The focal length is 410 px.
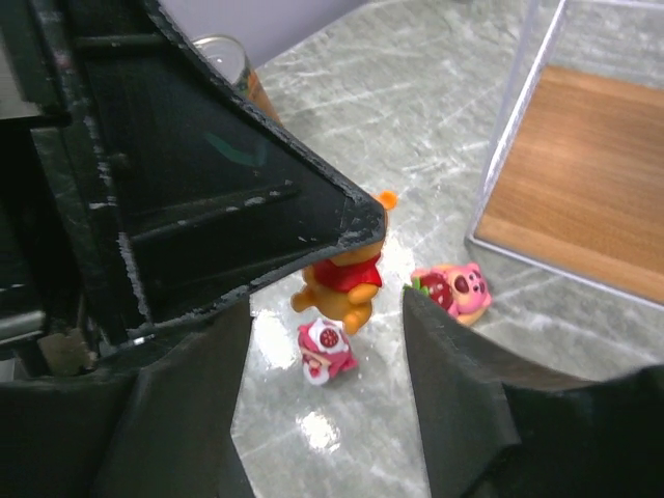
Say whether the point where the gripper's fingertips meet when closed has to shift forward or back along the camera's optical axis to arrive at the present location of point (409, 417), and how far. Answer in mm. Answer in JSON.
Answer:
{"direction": "forward", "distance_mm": 165}

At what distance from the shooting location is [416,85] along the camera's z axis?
0.42 m

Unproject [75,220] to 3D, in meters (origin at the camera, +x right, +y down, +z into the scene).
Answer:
(-0.052, -0.005, 0.080)

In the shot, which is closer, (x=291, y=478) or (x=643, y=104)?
(x=291, y=478)

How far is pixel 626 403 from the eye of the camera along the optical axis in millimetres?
35

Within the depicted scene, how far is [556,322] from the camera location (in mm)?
318

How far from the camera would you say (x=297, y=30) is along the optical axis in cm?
49.1

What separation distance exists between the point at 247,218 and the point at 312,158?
0.03m

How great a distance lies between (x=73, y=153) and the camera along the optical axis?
0.08 metres

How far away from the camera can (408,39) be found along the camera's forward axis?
0.45 meters

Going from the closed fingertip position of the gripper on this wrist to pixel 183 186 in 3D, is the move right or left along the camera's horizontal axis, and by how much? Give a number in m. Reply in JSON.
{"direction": "left", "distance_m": 0.033}

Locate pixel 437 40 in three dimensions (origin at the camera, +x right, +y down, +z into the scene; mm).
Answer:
(105, -222, 437)

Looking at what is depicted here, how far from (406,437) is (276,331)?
13.7cm

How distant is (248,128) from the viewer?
10.4 centimetres

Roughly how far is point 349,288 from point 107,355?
80mm

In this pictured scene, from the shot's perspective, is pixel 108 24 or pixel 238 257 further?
pixel 238 257

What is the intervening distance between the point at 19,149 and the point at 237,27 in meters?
0.45

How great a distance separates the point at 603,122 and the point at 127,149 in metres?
0.39

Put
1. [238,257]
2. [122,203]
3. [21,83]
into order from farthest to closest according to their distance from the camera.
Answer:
[238,257] > [122,203] > [21,83]

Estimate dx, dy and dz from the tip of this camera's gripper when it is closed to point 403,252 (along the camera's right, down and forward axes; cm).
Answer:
(6.1, -1.3, 21.3)

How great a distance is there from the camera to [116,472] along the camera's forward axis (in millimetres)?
66

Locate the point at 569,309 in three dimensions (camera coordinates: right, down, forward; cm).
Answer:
(18.1, 5.0, 31.9)

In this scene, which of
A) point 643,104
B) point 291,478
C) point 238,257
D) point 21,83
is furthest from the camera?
point 643,104

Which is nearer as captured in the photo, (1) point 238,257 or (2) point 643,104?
(1) point 238,257

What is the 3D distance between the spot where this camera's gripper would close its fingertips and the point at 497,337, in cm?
22.3

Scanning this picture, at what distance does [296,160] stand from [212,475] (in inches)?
3.40

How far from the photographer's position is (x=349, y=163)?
0.41 metres
